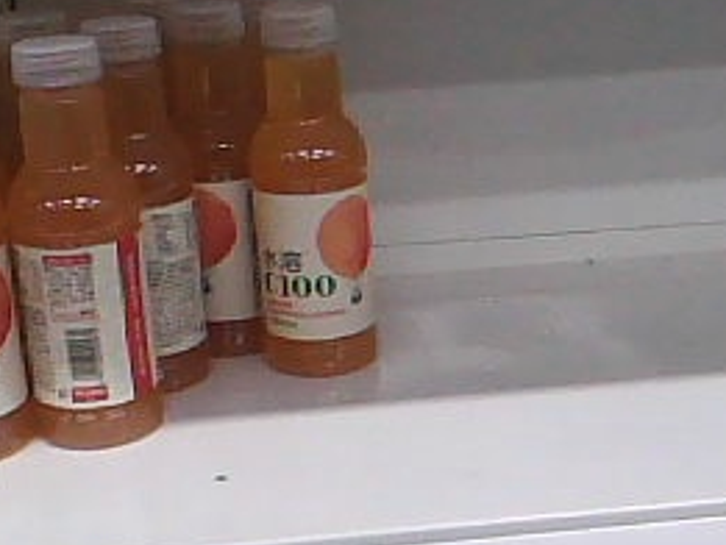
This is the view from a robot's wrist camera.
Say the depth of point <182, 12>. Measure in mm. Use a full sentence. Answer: The depth of point <182, 12> is 756 millimetres.
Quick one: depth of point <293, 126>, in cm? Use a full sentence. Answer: Measured from the camera, point <293, 126> is 72.7 centimetres away.
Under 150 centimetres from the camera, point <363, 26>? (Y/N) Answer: Y.
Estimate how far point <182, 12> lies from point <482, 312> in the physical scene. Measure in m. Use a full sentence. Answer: The Euclidean distance from point <482, 312> to point <182, 12> measures 0.254 metres.
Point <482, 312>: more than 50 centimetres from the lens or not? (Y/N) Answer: Y.
